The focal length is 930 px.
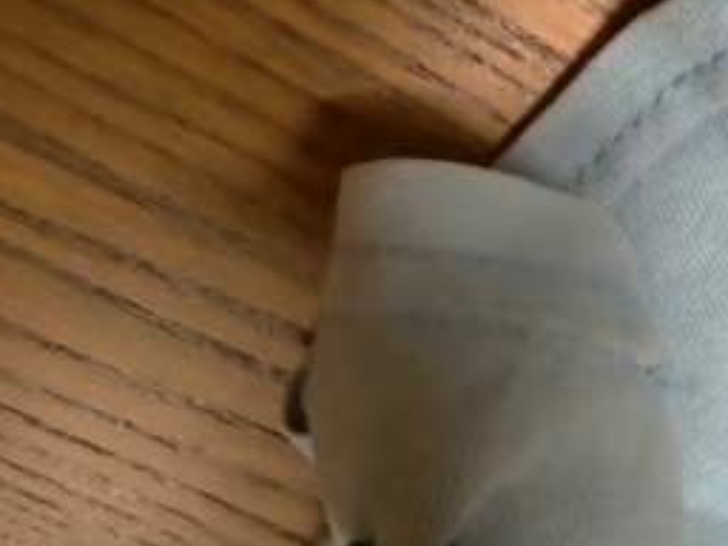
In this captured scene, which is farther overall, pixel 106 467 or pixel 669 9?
pixel 106 467

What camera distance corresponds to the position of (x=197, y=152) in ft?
0.364

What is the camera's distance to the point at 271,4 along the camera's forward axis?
0.105 meters

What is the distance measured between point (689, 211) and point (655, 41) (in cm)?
2.2

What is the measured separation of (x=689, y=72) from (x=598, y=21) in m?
0.013

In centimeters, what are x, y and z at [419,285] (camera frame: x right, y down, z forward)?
(0.7, 0.2, 11.3)

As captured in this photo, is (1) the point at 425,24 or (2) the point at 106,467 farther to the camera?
(2) the point at 106,467

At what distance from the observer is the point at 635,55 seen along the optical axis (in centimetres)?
10.6

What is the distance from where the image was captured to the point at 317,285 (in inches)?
4.61

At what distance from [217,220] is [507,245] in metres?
0.036

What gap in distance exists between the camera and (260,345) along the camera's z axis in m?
0.120

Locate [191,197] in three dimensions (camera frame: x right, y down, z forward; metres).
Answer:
(-0.021, -0.009, 0.113)

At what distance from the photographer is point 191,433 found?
12.5 cm

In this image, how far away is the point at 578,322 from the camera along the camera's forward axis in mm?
119

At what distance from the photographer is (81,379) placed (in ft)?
0.401

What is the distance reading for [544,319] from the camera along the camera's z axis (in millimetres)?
117

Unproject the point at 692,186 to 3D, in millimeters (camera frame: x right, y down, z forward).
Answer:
(41, -11, 113)

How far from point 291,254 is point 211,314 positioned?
0.013 meters

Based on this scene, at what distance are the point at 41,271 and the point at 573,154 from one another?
6.7 cm
